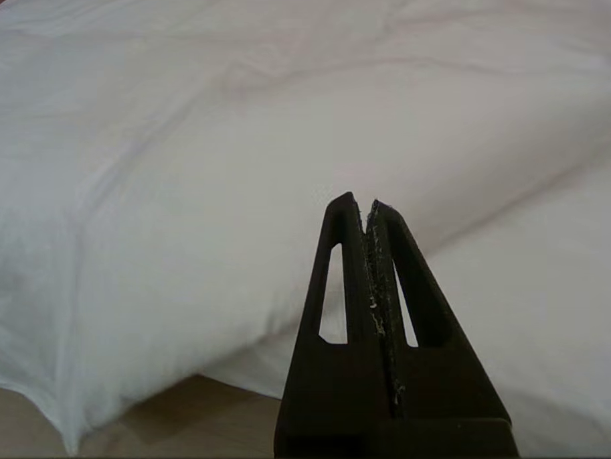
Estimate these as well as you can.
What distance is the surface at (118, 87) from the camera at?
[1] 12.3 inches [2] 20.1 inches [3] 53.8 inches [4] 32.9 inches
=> 4
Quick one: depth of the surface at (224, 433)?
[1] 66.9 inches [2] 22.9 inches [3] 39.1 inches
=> 3
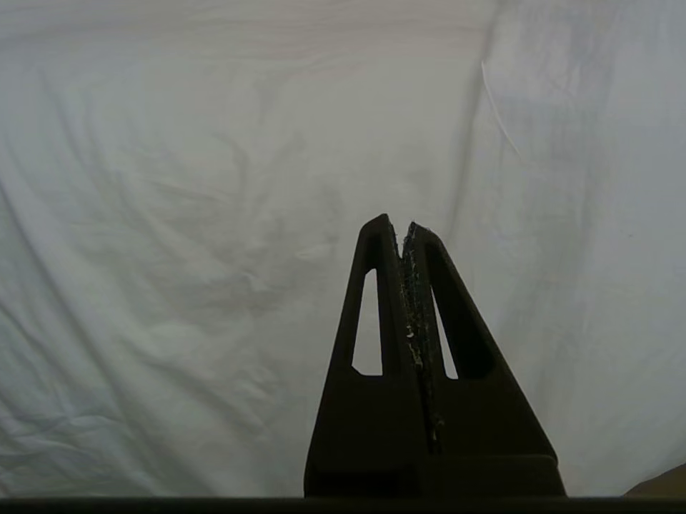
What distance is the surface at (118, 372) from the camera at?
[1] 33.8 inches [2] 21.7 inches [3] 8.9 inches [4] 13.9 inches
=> 4
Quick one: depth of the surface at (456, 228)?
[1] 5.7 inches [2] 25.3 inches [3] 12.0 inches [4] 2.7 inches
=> 3
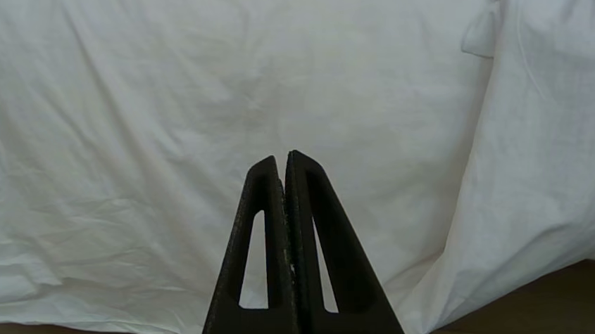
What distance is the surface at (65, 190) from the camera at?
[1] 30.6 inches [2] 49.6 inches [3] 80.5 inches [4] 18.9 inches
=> 4
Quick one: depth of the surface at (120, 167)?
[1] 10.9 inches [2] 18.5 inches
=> 2
